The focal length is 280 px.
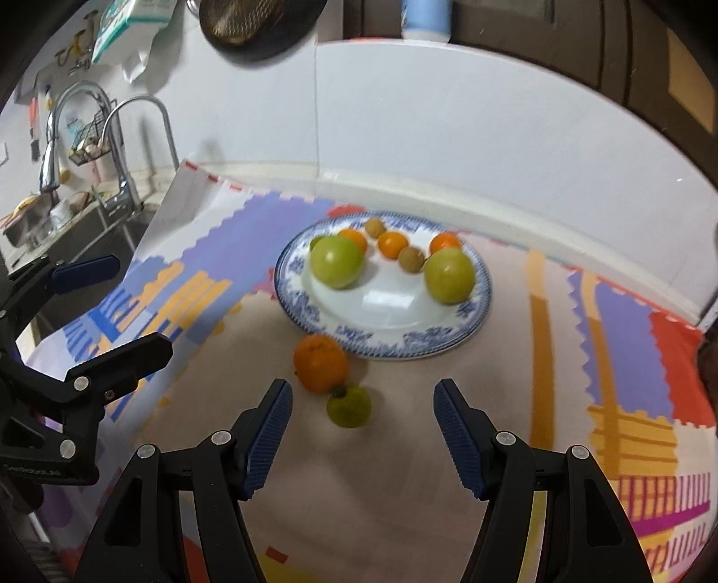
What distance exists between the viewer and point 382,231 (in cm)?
31.4

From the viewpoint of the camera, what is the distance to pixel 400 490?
14.7 cm

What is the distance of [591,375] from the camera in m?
0.20

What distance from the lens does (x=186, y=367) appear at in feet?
0.66

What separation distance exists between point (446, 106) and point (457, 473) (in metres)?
0.35

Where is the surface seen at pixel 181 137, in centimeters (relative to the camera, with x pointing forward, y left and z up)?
(39.7, 37.5, 35.3)

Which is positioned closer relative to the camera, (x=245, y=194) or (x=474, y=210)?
(x=474, y=210)

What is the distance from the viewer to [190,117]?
0.36 metres

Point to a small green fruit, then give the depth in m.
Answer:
(349,406), 0.165 m

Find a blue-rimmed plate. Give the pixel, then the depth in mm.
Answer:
(386,345), 212 mm

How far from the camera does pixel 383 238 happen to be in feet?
0.95

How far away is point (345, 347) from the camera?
209mm

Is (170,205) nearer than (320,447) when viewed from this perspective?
No

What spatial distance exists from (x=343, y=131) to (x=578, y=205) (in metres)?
0.32

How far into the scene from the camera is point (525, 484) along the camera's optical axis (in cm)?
5.2

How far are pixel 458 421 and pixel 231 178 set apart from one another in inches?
19.82

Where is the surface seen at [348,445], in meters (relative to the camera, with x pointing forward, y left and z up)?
(0.168, 0.009, -0.091)

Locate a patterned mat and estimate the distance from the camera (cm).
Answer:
(404, 449), 16.7 cm

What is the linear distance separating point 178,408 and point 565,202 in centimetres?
46.1

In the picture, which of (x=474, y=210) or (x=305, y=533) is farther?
(x=474, y=210)
